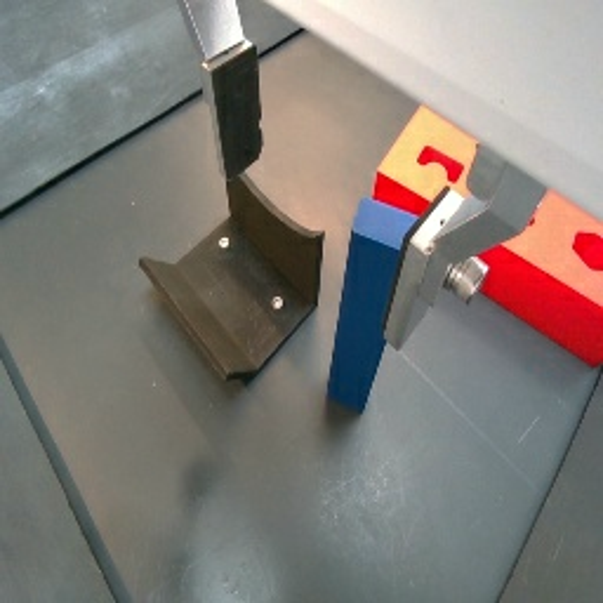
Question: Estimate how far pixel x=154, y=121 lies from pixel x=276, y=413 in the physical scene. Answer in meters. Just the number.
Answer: 0.331

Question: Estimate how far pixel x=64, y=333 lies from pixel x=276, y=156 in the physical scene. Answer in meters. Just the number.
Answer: 0.262

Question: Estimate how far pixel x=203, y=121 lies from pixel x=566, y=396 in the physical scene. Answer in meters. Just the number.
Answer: 0.443

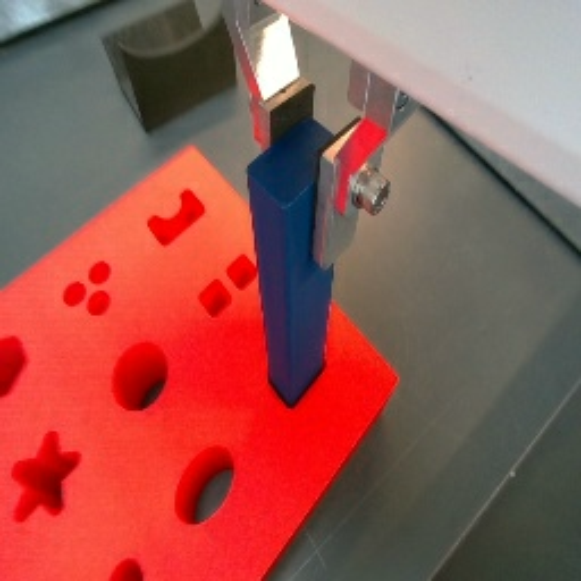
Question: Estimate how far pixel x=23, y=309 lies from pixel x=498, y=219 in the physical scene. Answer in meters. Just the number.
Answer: 0.409

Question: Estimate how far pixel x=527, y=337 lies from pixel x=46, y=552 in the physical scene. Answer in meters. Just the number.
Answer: 0.354

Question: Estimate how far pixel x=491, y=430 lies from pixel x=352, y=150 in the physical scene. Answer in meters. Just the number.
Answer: 0.233

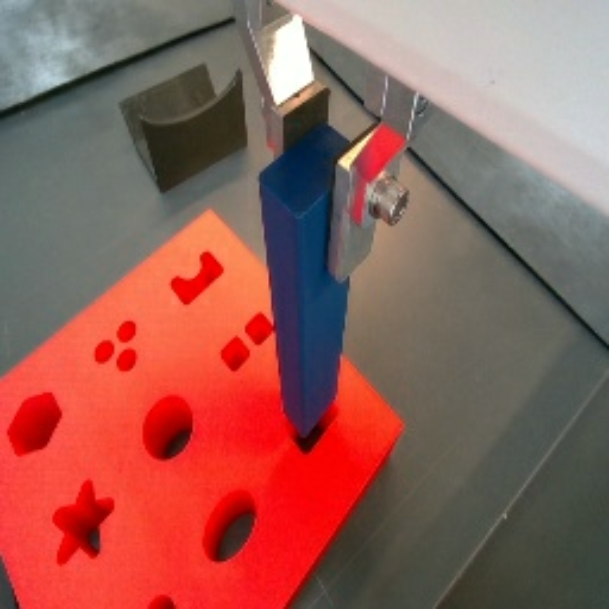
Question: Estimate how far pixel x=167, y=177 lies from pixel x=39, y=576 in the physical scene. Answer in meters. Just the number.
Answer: 0.314

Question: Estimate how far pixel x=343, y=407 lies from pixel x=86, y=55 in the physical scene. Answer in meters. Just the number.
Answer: 0.533

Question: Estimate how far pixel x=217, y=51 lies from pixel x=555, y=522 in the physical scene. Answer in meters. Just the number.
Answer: 0.602

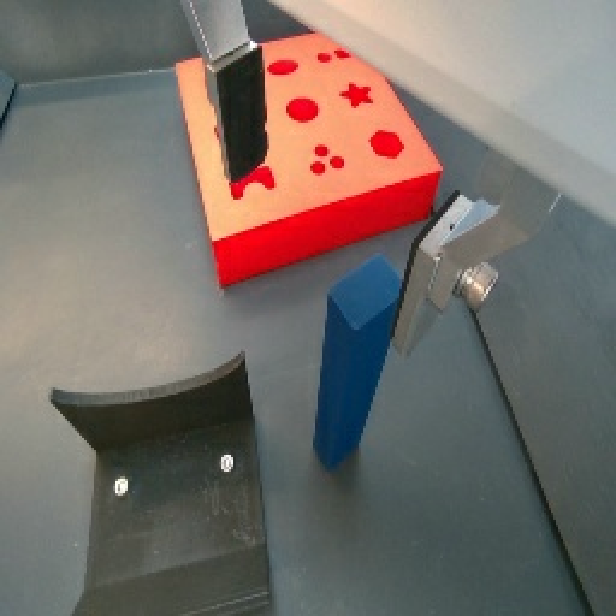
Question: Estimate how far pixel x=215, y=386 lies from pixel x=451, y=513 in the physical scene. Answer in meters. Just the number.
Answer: 0.185

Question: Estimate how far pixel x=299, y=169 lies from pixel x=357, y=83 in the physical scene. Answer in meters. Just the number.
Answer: 0.135

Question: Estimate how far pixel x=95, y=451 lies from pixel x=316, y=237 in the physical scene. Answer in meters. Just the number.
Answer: 0.233

